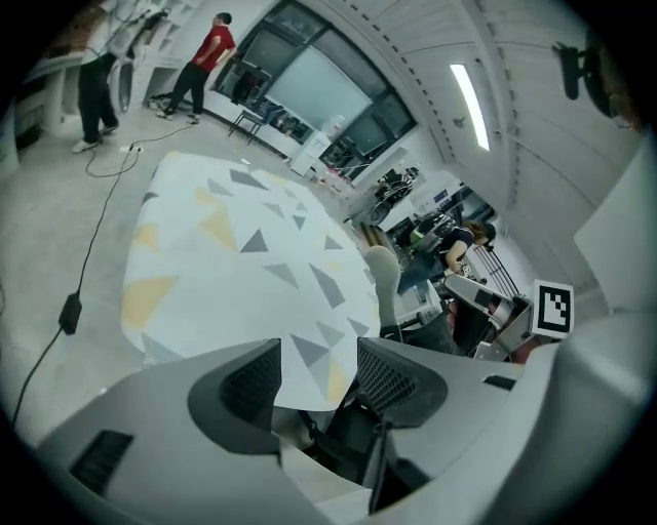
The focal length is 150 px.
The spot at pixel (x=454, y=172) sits 111.4 inches from the camera.
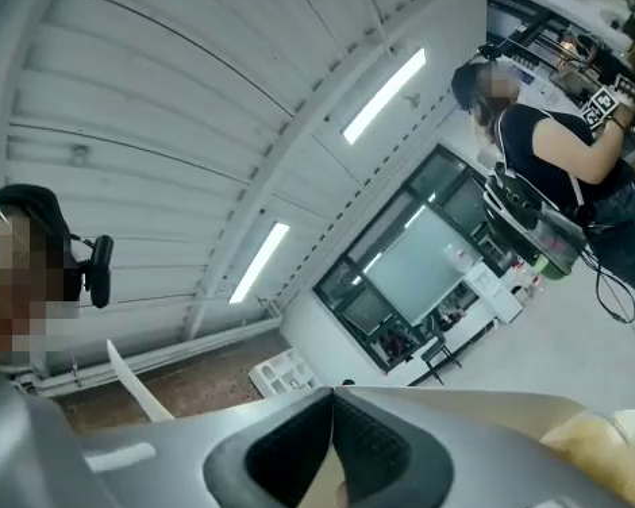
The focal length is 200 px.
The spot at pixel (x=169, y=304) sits 82.4 inches from the camera.
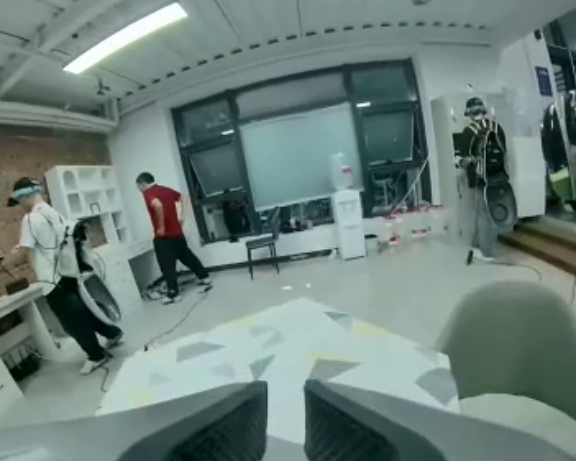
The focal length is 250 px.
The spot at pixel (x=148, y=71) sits 107.1 inches from the camera.
